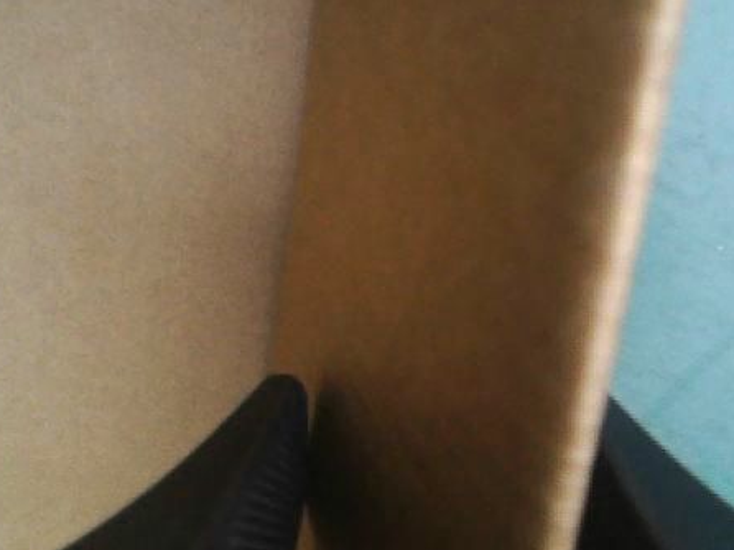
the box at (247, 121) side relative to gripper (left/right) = left
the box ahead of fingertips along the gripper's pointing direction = 4.1 cm
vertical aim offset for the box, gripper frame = up by 3.8 cm
